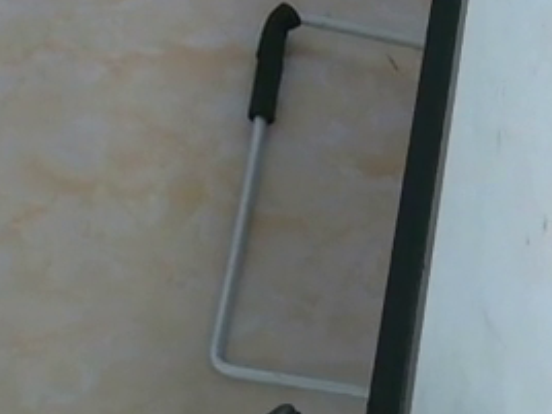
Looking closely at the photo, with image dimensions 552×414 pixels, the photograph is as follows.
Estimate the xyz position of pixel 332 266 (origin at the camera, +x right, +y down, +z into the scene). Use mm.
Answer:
(22, 23, 341)

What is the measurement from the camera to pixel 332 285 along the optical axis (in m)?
0.34

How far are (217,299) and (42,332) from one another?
5.8 centimetres

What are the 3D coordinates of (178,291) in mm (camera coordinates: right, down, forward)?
(-33, 31, 329)

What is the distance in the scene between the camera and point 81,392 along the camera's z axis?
31.0cm

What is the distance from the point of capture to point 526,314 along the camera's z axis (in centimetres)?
18.7

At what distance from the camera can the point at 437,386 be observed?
0.428 feet

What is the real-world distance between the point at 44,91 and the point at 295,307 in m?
0.12

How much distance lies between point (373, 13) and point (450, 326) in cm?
27.6

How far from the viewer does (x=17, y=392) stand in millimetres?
307

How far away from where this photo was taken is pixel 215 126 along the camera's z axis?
36.0 centimetres

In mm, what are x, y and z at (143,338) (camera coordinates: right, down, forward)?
(-44, 46, 320)

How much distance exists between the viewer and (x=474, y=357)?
0.15m

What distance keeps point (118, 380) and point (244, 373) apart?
0.136ft

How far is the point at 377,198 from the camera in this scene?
1.167 feet

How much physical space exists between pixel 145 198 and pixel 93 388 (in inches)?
2.83

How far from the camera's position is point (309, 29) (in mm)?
386
